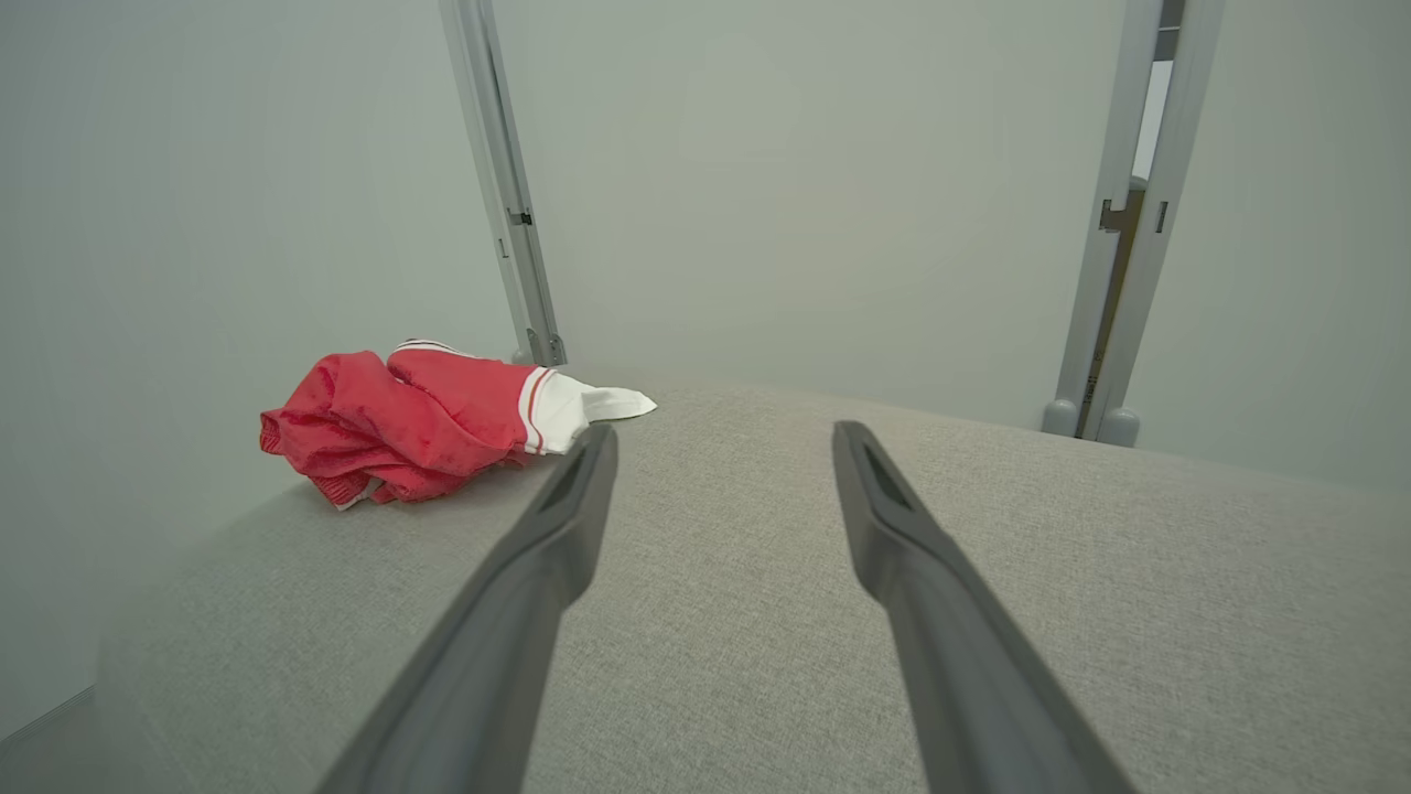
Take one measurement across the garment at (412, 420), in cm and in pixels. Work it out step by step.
Physical size: about 26.8 cm
Opposite edges: (263, 448), (595, 387)
Apparent size = sqrt((595 - 263)^2 + (448 - 387)^2) = 338 px
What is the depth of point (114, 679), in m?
0.32
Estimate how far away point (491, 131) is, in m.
1.00
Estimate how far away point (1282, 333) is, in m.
0.58
